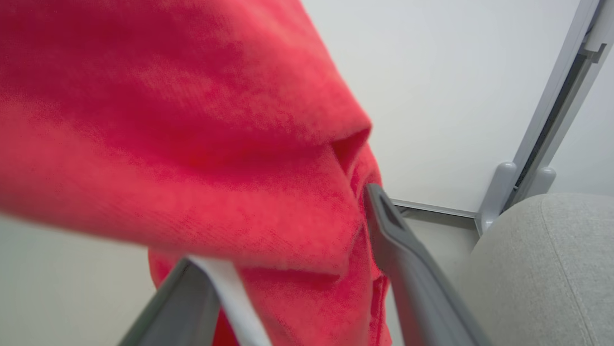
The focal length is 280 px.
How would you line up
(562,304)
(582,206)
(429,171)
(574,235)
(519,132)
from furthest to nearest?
(429,171)
(519,132)
(582,206)
(574,235)
(562,304)

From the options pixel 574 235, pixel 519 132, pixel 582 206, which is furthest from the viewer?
pixel 519 132

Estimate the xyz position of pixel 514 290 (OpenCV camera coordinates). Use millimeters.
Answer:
(242, 137, 303)

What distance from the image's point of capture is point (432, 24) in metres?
0.50

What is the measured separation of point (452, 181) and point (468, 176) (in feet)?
0.12

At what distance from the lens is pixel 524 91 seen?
0.51 meters

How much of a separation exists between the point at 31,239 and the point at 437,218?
1.18 meters

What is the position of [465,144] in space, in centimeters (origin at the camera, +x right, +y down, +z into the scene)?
(35.9, -6.5, 60.7)

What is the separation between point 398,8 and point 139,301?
2.655 ft

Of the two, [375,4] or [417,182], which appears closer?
[375,4]

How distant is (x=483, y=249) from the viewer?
1.372 feet

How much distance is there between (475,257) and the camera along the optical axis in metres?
0.44

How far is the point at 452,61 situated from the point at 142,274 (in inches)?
33.05

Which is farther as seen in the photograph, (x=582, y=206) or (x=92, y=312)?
(x=92, y=312)

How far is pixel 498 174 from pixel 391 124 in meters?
0.27

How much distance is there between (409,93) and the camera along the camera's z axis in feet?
1.91

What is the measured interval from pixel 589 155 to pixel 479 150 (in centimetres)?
21.5

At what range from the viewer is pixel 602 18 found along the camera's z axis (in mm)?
417

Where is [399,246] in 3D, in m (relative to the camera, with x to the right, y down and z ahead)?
(0.025, 0.020, 0.072)

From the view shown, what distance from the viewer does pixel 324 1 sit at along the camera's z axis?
0.53 meters

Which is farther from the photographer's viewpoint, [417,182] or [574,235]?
[417,182]

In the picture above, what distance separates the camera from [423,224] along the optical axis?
77.6 centimetres

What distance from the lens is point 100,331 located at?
0.54 metres
